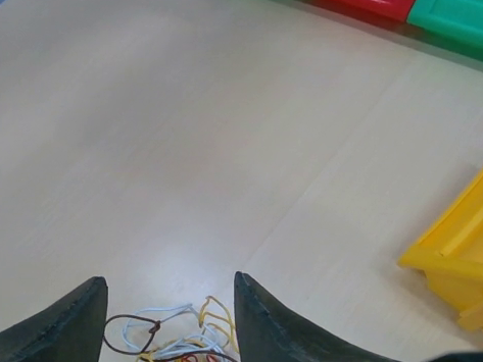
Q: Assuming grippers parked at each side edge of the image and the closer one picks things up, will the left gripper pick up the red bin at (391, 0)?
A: no
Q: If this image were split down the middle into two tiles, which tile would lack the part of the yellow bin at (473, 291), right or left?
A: left
